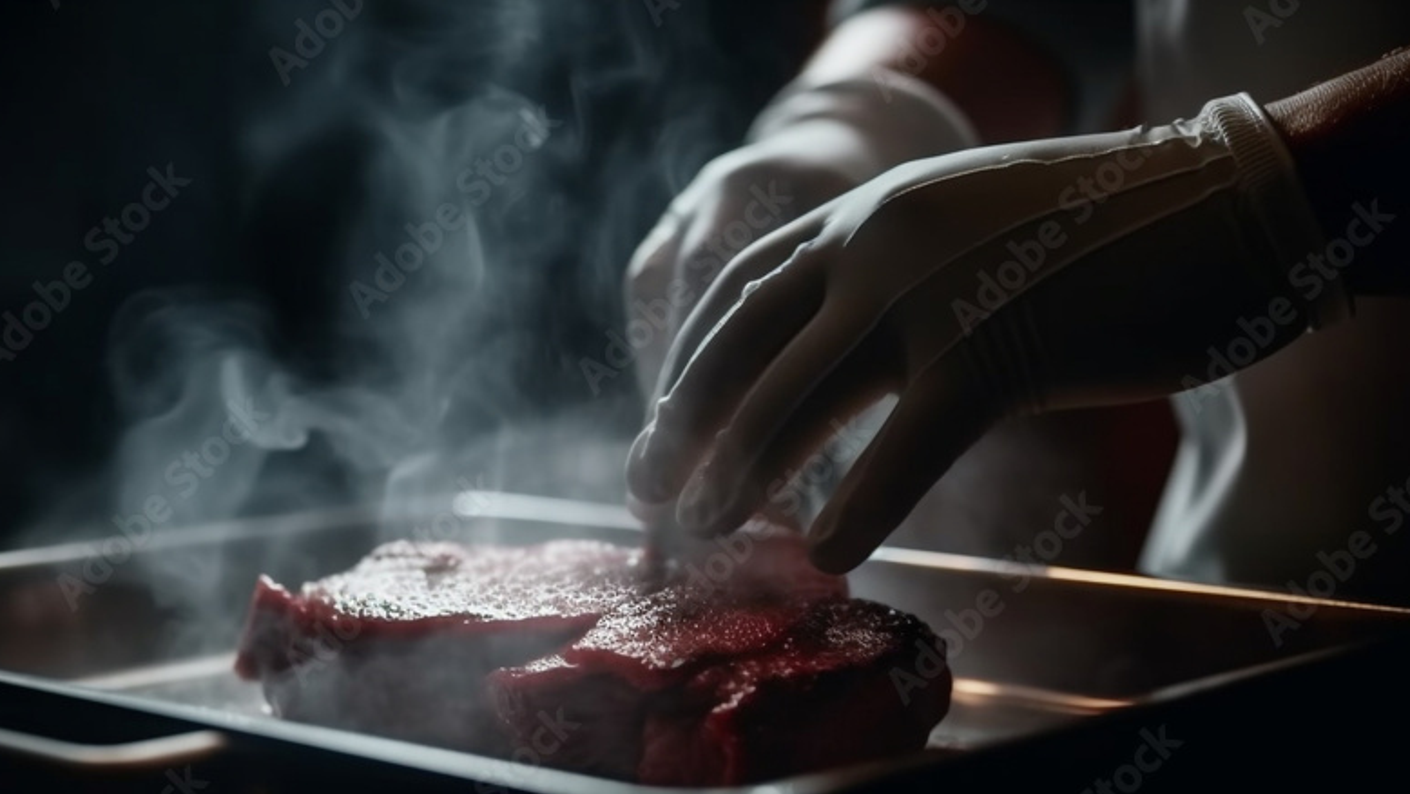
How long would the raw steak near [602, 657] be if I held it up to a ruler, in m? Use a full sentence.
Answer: At its longest, the raw steak near [602, 657] measures roughly 0.199 m.
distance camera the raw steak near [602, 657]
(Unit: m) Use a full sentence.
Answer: The distance from the camera to the raw steak near [602, 657] is 0.546 m.
